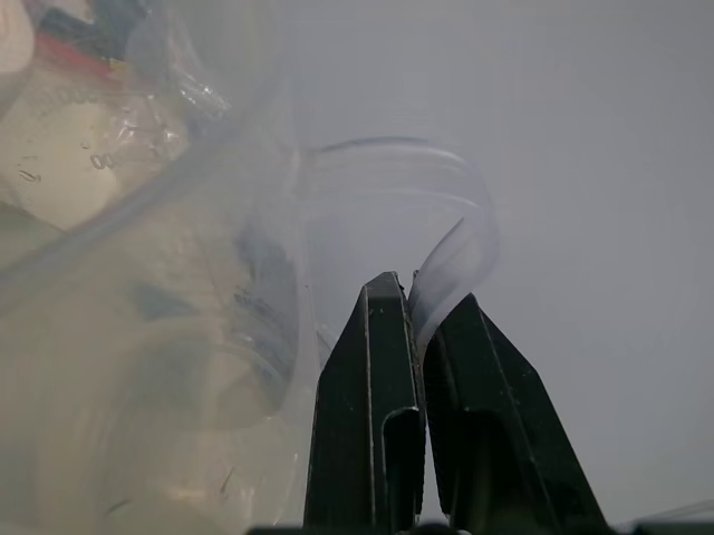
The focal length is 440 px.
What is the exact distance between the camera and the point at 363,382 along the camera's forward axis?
0.212 feet

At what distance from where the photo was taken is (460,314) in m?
0.074

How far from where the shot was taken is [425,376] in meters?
0.074

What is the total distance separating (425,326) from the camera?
0.243ft

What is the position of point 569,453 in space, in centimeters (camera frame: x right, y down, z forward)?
(2.9, 2.5, 5.9)

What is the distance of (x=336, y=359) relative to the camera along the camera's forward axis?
0.070 metres

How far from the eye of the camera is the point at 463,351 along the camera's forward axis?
0.222 ft

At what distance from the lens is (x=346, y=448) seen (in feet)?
0.190

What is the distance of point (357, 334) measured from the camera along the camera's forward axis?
7.2 cm

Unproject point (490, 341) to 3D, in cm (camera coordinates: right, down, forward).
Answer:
(2.2, 1.2, 6.9)

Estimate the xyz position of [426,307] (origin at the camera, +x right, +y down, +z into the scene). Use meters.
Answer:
(0.013, 0.007, 0.076)

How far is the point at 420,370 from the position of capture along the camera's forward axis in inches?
2.66

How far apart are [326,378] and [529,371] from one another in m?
0.031
